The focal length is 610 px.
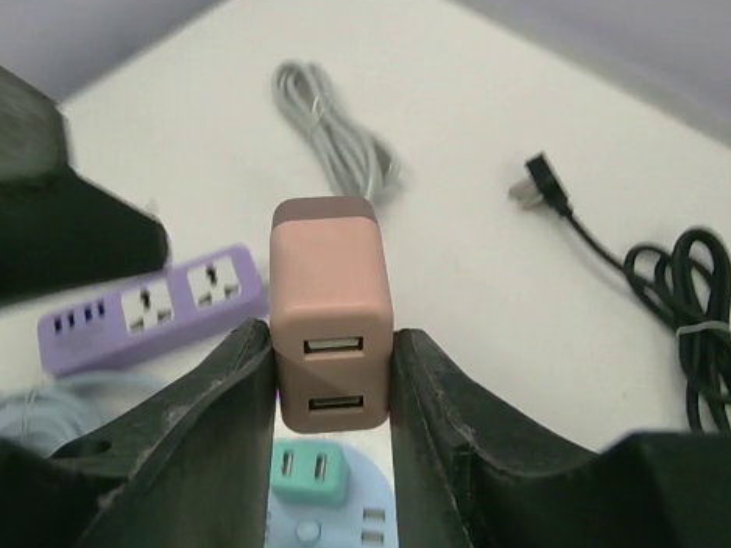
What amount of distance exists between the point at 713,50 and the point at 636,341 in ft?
0.867

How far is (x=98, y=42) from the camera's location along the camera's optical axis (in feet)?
2.038

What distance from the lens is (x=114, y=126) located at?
55.3 centimetres

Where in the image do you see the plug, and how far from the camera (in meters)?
(331,299), 0.129 meters

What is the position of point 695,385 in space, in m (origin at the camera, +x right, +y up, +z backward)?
(0.203, -0.069, -0.382)

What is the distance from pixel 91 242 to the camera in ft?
0.497

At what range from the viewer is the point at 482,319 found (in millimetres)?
439

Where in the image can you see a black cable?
[692, 327]

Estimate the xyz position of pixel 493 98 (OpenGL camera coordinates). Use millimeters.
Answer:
(114, 157, -547)

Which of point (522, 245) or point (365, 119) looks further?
point (365, 119)

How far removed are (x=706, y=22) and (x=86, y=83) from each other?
591 millimetres

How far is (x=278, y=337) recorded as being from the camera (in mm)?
128

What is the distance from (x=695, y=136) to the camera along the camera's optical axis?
0.515 metres

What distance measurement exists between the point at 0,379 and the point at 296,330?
0.402m

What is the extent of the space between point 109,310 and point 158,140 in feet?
0.611

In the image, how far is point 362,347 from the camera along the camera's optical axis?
0.407 ft

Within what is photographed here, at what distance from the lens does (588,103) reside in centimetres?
53.9

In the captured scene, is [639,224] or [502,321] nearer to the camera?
[502,321]

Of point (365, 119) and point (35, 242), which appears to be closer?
point (35, 242)
